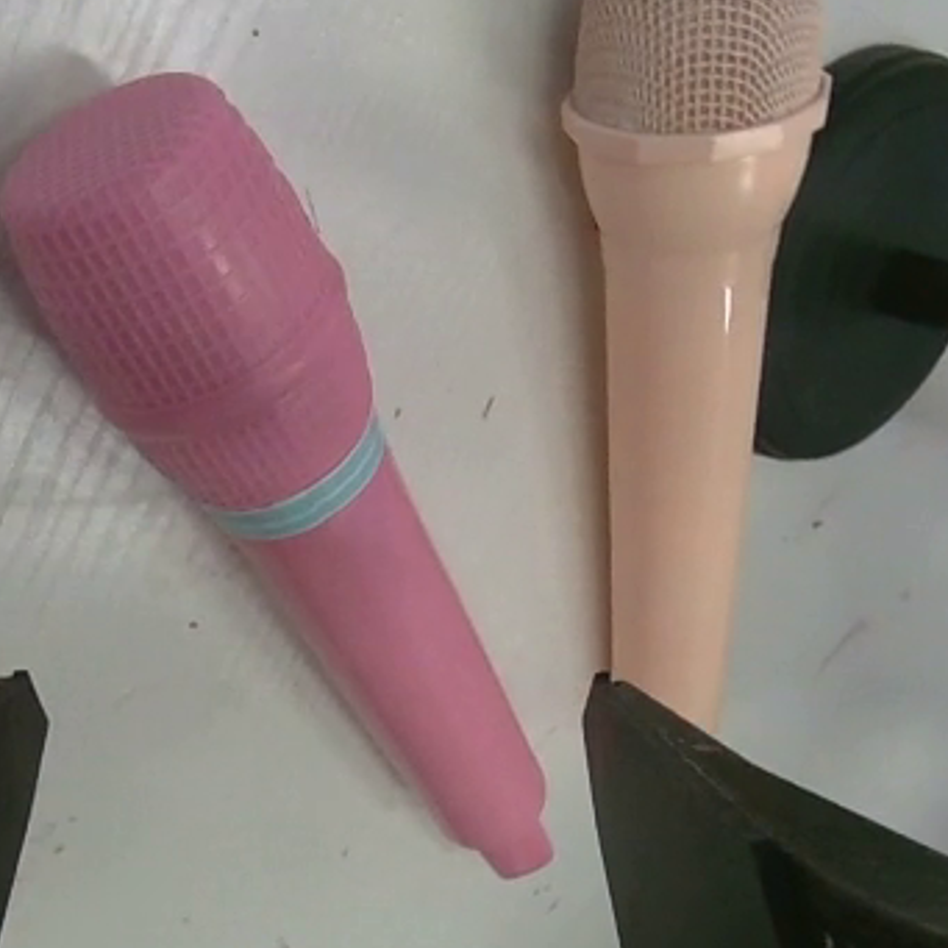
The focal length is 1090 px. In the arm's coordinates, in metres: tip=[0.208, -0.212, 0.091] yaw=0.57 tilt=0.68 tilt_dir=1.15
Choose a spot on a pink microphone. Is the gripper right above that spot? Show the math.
Pink microphone: at (187, 284)
Spot straight below the gripper: (89, 496)
Offset right in the picture ≈ 0.003 m
Offset up in the picture ≈ 0.049 m
Picture right, in the arm's axes = (cos(yaw), sin(yaw)) = (cos(0.57), sin(0.57)) = (0.842, 0.540)
Picture up, in the arm's axes = (-sin(yaw), cos(yaw)) = (-0.540, 0.842)
Move = offset right * picture right + offset up * picture up = 0.003 * (0.842, 0.540) + 0.049 * (-0.540, 0.842) = (-0.024, 0.043) m
New position = tip + move = (0.208, -0.212) + (-0.024, 0.043) = (0.184, -0.169) m
Length of the move = sqrt((-0.024)^2 + 0.043^2) = 0.049 m
Lined up (within 0.02 m)? 0.049 >= 0.02, so no
